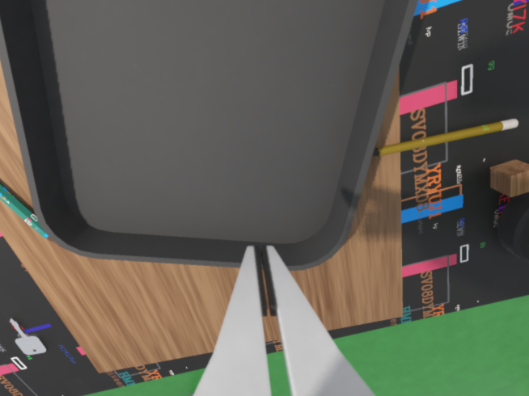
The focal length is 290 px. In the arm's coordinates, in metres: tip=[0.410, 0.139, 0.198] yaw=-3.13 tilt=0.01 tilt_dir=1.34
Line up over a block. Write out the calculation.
Block: at (510, 178)
Where the gripper would land: (246, 154)
Gap right in the picture ≈ 0.208 m
Gap up in the picture ≈ -0.017 m
Picture right, in the arm's axes = (cos(yaw), sin(yaw)) = (cos(-3.13), sin(-3.13)) = (-1.000, -0.012)
Picture up, in the arm's axes = (-sin(yaw), cos(yaw)) = (0.012, -1.000)
Move = gap right * picture right + gap up * picture up = 0.208 * (-1.000, -0.012) + (-0.017) * (0.012, -1.000) = (-0.208, 0.015) m
Target = tip + move = (0.410, 0.139) + (-0.208, 0.015) = (0.202, 0.154) m
Length of the move = sqrt((-0.208)^2 + 0.015^2) = 0.209 m
Lined up already (within 0.02 m)? 0.209 >= 0.02, so no
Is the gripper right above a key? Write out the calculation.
Key: at (28, 340)
Where the gripper would land: (246, 154)
Gap right in the picture ≈ -0.237 m
Gap up in the picture ≈ -0.209 m
Picture right, in the arm's axes = (cos(yaw), sin(yaw)) = (cos(-3.13), sin(-3.13)) = (-1.000, -0.012)
Picture up, in the arm's axes = (-sin(yaw), cos(yaw)) = (0.012, -1.000)
Move = gap right * picture right + gap up * picture up = -0.237 * (-1.000, -0.012) + (-0.209) * (0.012, -1.000) = (0.234, 0.212) m
Target = tip + move = (0.410, 0.139) + (0.234, 0.212) = (0.644, 0.351) m
Length of the move = sqrt(0.234^2 + 0.212^2) = 0.316 m
Lined up (within 0.02 m)? 0.316 >= 0.02, so no
